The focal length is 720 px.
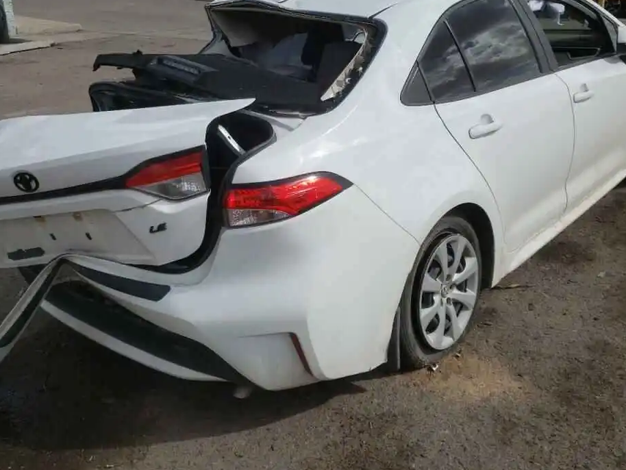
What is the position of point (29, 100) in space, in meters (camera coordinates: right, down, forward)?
(-3.68, -1.75, 9.26)

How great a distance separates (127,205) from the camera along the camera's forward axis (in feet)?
8.26

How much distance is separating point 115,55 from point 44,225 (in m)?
1.24

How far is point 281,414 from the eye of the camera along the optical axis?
303cm

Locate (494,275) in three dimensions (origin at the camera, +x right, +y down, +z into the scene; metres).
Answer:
(0.88, 0.20, 3.55)

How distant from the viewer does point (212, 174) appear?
8.99ft

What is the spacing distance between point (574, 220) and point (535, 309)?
0.89m

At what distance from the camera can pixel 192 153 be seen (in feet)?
8.13

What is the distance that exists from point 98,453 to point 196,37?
14.1 metres

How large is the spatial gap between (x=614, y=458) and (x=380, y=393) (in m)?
0.93

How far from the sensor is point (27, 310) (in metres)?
2.88

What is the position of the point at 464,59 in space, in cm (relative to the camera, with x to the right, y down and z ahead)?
(70, -81, 336)

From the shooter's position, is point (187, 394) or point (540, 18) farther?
point (540, 18)

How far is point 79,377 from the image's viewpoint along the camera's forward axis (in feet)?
10.9

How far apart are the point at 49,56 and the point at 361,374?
11870 mm

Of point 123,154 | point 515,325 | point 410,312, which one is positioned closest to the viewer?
point 123,154

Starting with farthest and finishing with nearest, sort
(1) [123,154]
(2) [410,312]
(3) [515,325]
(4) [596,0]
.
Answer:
(4) [596,0]
(3) [515,325]
(2) [410,312]
(1) [123,154]

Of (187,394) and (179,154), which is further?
(187,394)

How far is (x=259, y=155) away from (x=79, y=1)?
2615 cm

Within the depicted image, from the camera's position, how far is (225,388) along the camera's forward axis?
10.6 ft

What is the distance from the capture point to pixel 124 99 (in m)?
3.29

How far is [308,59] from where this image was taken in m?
3.45

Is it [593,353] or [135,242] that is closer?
[135,242]
